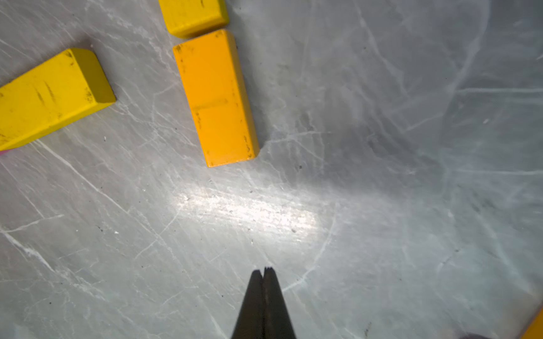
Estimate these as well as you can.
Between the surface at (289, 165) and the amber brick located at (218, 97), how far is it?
~5.5 centimetres
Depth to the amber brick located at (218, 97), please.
~10.6 centimetres
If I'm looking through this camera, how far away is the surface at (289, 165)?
~12.8 centimetres
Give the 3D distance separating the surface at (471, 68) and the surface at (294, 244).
~12.9 centimetres
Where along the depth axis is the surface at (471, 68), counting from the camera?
~10.2 centimetres
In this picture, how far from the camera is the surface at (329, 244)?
~14.1 centimetres
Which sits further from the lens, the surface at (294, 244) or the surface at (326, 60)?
the surface at (294, 244)
